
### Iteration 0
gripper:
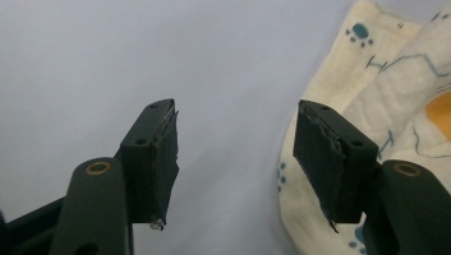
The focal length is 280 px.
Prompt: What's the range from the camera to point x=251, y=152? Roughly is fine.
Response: It's roughly 0.15 meters from the lens.


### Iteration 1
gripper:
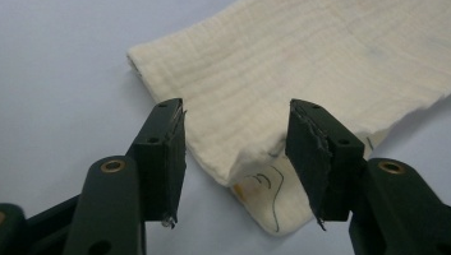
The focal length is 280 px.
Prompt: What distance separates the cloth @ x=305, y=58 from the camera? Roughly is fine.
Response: Maybe 0.19 meters.

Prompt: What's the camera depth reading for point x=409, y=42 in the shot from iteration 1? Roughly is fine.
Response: Estimated at 0.21 meters.

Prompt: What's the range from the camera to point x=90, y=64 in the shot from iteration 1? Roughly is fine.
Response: It's 0.18 meters away.

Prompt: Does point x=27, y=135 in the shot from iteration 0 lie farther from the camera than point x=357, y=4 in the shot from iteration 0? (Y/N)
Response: N

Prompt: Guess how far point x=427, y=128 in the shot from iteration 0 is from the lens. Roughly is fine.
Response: Approximately 0.15 meters.

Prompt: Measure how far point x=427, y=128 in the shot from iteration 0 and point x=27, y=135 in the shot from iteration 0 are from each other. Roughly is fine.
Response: Just about 0.22 meters.

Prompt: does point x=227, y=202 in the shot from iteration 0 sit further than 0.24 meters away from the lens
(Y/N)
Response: N

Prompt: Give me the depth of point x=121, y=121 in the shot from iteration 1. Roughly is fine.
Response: Somewhere near 0.16 meters.

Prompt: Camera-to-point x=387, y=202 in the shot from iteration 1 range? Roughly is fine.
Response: Somewhere near 0.06 meters.

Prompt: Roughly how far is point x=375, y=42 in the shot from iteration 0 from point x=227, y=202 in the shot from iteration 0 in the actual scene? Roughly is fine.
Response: I'd say 0.13 meters.

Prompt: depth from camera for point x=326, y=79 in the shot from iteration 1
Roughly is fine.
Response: 0.19 meters from the camera.

